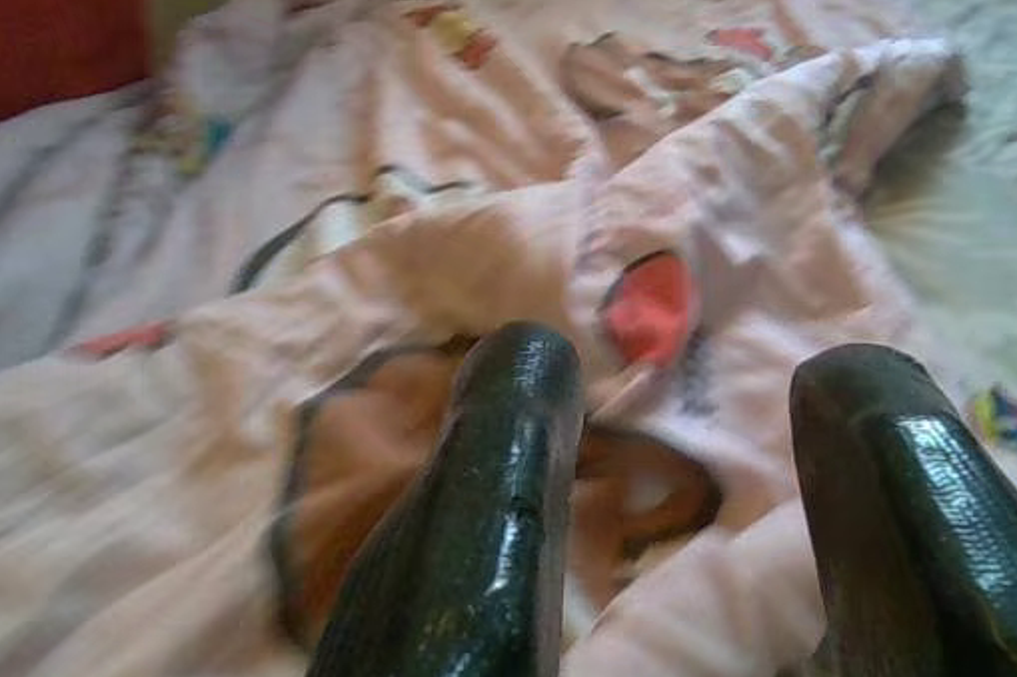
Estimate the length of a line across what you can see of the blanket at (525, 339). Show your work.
Real size ~ 44.1 cm
Endpoints: (46, 339), (932, 339)
Apparent size = 932 - 46 = 886 px
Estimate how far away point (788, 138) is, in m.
0.49
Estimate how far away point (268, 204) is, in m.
0.49
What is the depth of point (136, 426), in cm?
30.6
